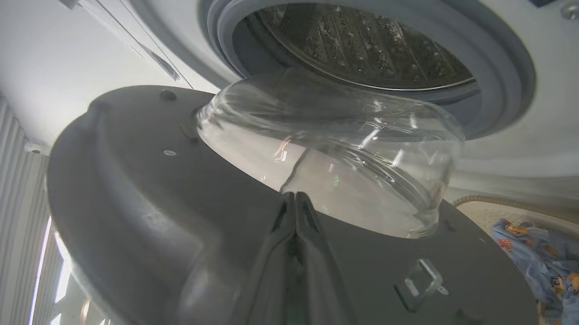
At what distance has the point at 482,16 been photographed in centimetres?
11.2

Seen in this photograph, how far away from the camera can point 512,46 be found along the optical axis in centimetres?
12.3

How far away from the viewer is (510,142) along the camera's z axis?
24.2cm

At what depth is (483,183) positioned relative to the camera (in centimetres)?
37.6

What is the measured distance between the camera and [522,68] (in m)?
0.14

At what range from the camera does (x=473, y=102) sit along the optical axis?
27.9cm

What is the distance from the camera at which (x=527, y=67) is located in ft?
0.44

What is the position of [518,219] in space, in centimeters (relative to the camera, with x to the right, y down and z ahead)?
(39.3, 6.8, 36.7)

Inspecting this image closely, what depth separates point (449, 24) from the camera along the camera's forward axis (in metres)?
0.12
